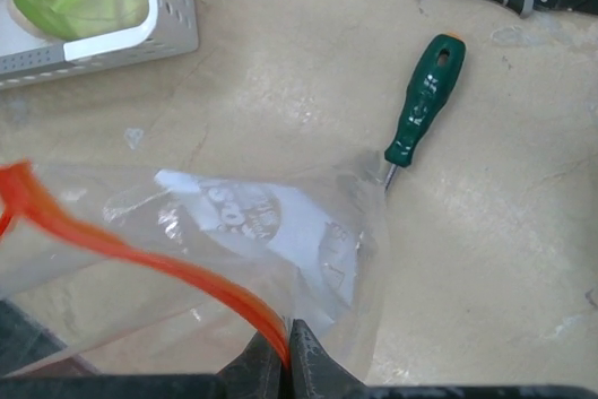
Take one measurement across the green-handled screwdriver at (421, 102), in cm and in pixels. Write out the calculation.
Real span ~ 9.6 cm
Edges: (386, 174), (454, 38)
Apparent span = sqrt((454 - 386)**2 + (174 - 38)**2) = 152 px
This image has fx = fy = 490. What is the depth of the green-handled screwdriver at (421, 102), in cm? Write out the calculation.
Depth = focal length * real span / apparent span = 490 * 9.6 / 152 = 30.9 cm
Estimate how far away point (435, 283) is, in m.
0.34
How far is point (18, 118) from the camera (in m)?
0.40
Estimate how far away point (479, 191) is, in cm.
32.6
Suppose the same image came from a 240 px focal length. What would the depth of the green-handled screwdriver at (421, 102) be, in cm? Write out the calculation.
Depth = focal length * real span / apparent span = 240 * 9.6 / 152 = 15.2 cm
